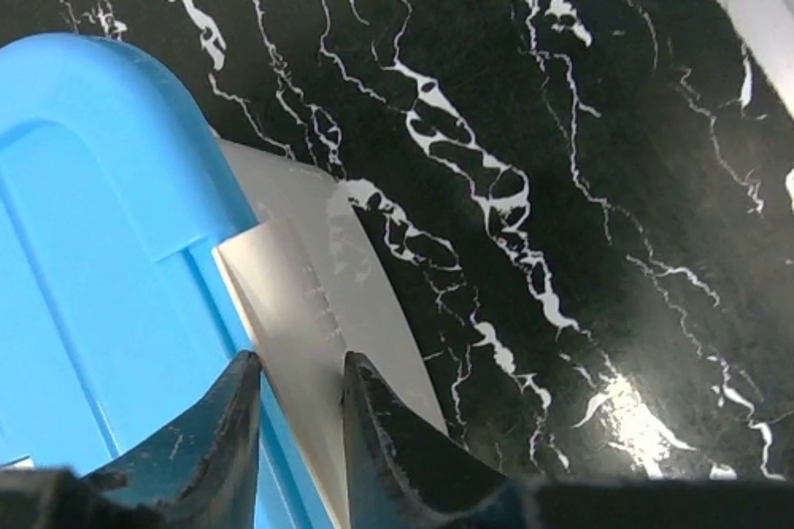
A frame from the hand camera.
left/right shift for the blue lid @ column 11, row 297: left by 8.6 centimeters
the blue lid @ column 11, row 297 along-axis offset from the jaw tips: 3.5 centimeters
